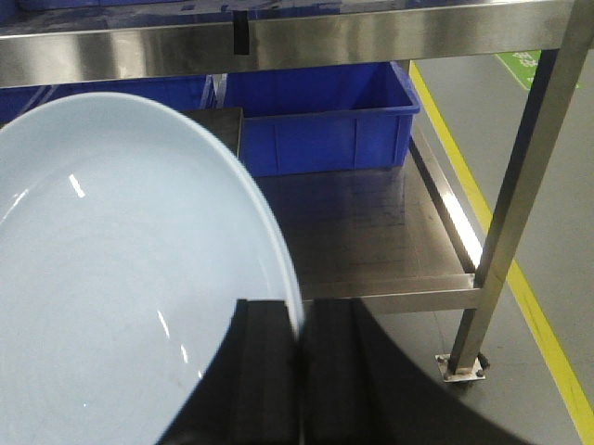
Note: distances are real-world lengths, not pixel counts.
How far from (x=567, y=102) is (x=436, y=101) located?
1.698 metres

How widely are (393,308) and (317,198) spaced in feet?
1.182

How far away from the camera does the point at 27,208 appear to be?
0.636 ft

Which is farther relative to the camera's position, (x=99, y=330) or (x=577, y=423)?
(x=577, y=423)

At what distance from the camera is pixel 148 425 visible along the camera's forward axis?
164mm

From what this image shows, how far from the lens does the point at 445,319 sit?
1.303 m

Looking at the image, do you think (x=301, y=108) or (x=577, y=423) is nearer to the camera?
(x=577, y=423)

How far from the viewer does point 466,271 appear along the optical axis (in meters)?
0.915

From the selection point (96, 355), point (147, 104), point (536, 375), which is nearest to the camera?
point (147, 104)

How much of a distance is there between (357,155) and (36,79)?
0.784 metres

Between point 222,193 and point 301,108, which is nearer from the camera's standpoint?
point 222,193

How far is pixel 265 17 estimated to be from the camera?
1.773 ft

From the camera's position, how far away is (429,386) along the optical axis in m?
0.079

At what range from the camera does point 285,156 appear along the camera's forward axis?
3.894 ft

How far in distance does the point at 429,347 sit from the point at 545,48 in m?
0.884

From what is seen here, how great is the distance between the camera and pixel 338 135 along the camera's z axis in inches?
45.24

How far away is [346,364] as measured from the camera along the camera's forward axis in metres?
0.090

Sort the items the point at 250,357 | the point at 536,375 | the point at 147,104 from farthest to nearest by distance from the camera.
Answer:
1. the point at 536,375
2. the point at 147,104
3. the point at 250,357

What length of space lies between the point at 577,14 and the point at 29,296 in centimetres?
61.0

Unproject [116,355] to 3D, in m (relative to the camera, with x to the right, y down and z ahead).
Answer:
(-0.070, 0.057, 0.180)

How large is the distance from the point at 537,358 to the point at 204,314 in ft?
4.126

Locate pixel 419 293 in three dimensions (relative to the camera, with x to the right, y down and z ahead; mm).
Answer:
(225, 160, 860)

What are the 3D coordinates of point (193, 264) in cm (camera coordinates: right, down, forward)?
(-3.9, 2.1, 17.2)
